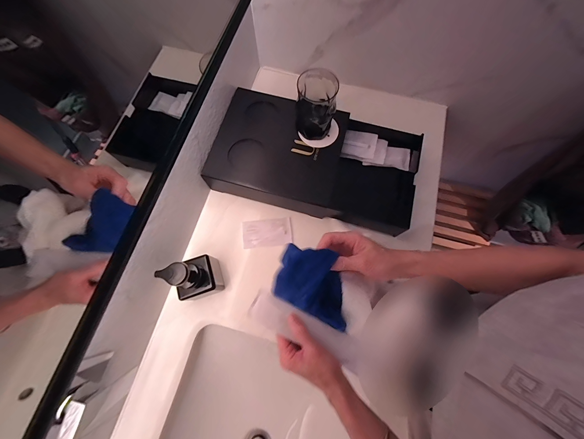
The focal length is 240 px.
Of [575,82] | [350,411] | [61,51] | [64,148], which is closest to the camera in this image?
[350,411]

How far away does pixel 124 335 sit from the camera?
423 millimetres

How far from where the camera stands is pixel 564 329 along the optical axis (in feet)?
0.649

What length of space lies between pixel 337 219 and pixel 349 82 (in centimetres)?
37.6

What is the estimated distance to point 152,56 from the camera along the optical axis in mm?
770

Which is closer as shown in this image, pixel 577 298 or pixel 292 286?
pixel 577 298

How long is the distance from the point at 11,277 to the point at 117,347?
259 millimetres

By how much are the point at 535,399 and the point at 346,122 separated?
1.646 ft

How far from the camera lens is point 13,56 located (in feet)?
2.311

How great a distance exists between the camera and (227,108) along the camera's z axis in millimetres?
529

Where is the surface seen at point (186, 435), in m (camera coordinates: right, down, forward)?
(-0.203, 0.416, 0.472)

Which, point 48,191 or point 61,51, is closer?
point 48,191

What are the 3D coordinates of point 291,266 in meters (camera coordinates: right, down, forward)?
(-0.001, 0.063, 0.331)

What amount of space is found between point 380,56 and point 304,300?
0.557 m

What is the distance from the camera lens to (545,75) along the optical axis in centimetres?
49.7

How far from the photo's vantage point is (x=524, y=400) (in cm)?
17.9

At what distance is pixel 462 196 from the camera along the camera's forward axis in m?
0.921

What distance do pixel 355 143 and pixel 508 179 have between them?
23.46 inches

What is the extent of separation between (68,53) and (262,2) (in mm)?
645

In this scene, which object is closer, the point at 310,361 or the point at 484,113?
the point at 310,361

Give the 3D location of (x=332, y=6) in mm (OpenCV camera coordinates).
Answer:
(80, -421, 485)

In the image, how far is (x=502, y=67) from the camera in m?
0.499

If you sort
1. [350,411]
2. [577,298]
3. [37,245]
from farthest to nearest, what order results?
1. [37,245]
2. [350,411]
3. [577,298]
